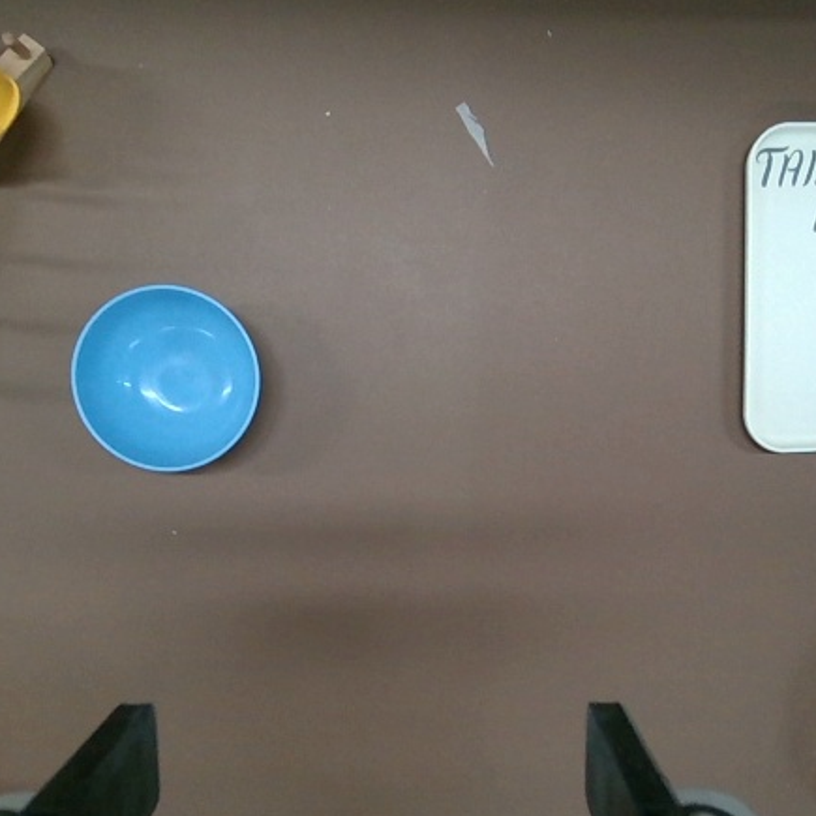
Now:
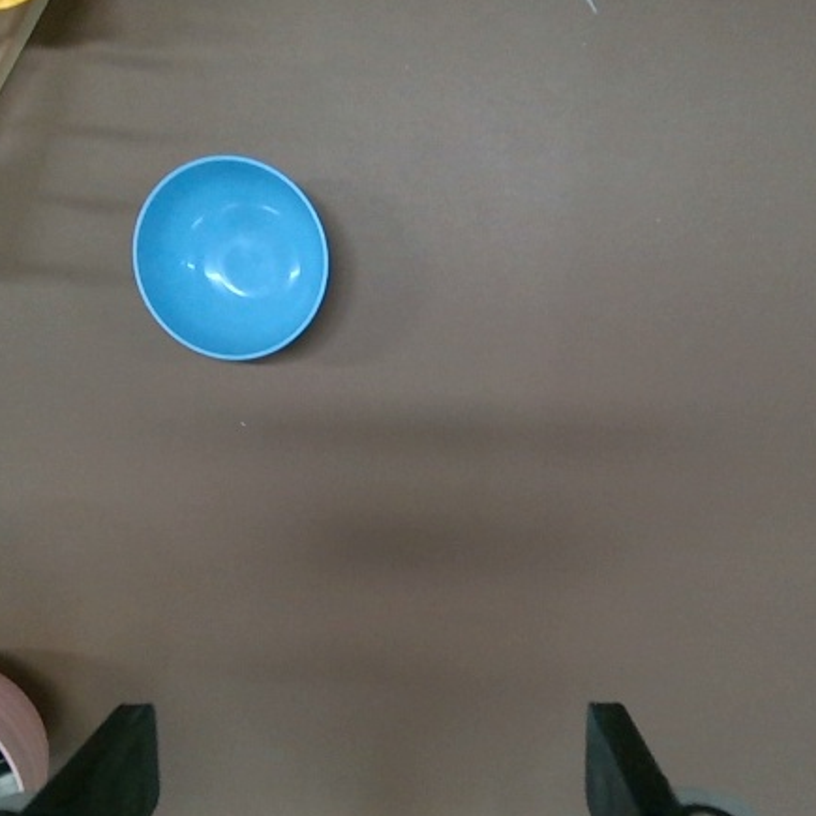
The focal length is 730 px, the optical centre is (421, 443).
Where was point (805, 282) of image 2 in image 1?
[685, 391]
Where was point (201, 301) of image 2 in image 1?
[137, 416]
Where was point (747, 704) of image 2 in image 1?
hidden
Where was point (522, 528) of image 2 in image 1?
[447, 623]
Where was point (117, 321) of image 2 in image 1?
[51, 436]
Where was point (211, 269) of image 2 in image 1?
[146, 386]
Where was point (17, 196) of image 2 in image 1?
out of view
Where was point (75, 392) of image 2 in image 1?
[5, 507]
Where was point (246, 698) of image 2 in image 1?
[175, 814]
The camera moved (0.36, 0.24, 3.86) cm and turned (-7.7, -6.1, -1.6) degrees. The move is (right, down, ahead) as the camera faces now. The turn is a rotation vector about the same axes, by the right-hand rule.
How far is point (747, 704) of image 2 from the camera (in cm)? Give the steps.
In image 1: hidden, so can't triangulate
Estimated depth ~ 59.9 cm
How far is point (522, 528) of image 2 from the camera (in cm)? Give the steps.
In image 1: (447, 623)
Lens distortion: small
Corrected for the turn = (447, 623) rotated by (7.7, 6.1, 1.6) degrees = (520, 524)
Shift in y = 524 - 528 = -4 px, too small to triangulate
Estimated depth ~ 57.8 cm
